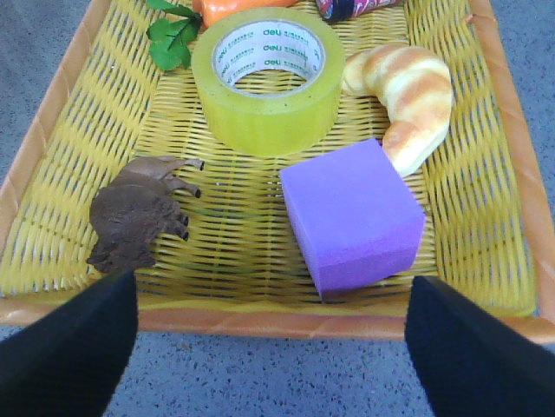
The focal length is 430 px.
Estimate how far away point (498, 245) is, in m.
0.228
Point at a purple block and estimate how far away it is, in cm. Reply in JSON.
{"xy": [357, 219], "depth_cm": 21.6}
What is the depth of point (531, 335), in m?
0.183
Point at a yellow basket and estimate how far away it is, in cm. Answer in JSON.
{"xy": [238, 280], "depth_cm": 26.3}
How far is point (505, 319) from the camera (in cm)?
19.1
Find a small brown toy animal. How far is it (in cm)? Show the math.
Position in the image: (133, 208)
Opposite edges: (90, 211), (187, 217)
Size in pixels = √((187 − 90)² + (217 − 211)²) = 97 px
Actual size ≈ 5.9 cm
Distance from the camera = focal length × actual size ÷ size in pixels = 430 × 5.9 ÷ 97 = 26.2 cm
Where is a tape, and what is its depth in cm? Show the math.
Position in the image: (251, 41)
Opposite edges: (200, 99), (344, 61)
Size in pixels = √((344 − 200)² + (99 − 61)²) = 149 px
Actual size ≈ 10.5 cm
Distance from the camera = focal length × actual size ÷ size in pixels = 430 × 10.5 ÷ 149 = 30.3 cm
